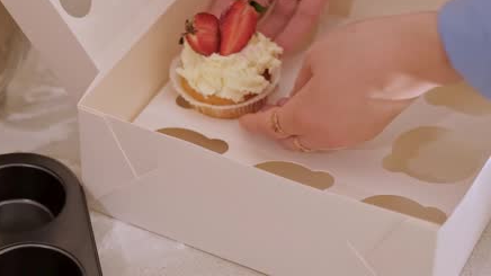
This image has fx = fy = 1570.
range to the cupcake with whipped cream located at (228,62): 104 cm
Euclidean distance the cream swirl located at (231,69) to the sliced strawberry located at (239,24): 3 cm
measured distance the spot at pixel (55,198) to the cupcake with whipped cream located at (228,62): 15 cm
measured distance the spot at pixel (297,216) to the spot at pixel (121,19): 19 cm
